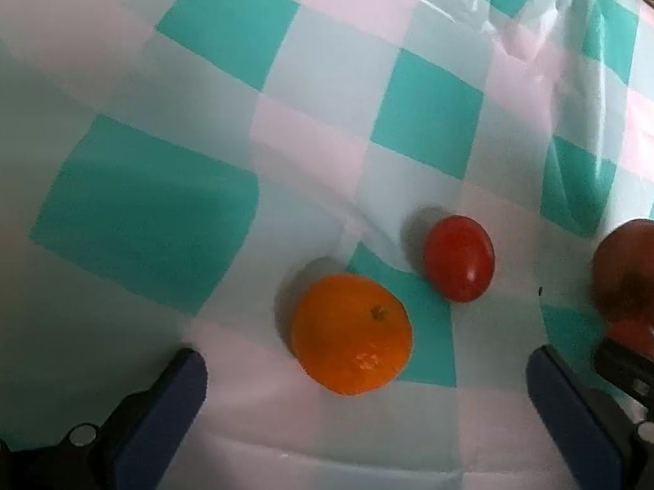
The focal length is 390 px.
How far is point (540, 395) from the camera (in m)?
0.100
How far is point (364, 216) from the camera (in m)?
0.176
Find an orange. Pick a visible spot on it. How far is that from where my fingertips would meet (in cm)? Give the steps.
Where the fingertips would meet: pixel (368, 345), depth ≈ 13.1 cm
Orange: pixel (351, 333), depth ≈ 11.6 cm
Ahead = object depth - fingertip depth = 11.6 - 13.1 = -1.5 cm
Right of the fingertips ≈ -0.5 cm
Down from the fingertips ≈ -0.8 cm
Total distance = √(ahead² + right² + down²) = √((-1.5)² + (-0.5)² + (-0.8)²) = 1.8 cm
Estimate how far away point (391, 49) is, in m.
0.181
